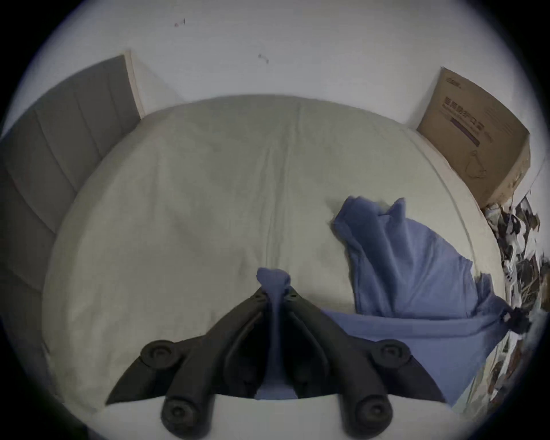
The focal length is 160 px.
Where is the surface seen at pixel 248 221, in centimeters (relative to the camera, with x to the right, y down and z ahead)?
(-3.2, 0.0, 19.4)

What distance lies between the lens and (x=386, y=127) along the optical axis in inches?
18.42

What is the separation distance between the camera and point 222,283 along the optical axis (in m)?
0.15

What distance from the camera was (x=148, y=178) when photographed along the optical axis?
23.3cm

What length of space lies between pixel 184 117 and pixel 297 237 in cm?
51.0

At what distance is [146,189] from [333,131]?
1.395 feet

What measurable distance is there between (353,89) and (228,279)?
32.96 inches

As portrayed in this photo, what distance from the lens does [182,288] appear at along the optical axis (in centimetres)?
14.5

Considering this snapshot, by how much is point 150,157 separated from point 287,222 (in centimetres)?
33.0

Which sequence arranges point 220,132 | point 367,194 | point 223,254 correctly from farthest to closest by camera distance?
point 220,132 → point 367,194 → point 223,254

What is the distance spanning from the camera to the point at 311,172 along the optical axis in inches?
9.94

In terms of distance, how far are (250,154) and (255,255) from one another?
7.24 inches

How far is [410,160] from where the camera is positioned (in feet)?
1.12

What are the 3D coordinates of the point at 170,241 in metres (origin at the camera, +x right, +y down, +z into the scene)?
(-0.127, 0.025, 0.172)

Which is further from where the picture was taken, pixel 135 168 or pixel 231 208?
pixel 135 168

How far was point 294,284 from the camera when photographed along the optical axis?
15.6 cm

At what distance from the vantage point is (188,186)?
0.729ft

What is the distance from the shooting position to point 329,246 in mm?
182

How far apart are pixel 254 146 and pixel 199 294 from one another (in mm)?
263

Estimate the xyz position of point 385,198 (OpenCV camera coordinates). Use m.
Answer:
(0.187, -0.038, 0.235)

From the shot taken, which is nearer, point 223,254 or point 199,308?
point 199,308

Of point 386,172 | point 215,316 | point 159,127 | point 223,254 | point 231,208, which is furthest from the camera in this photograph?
point 159,127

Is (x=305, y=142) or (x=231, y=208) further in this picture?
(x=305, y=142)
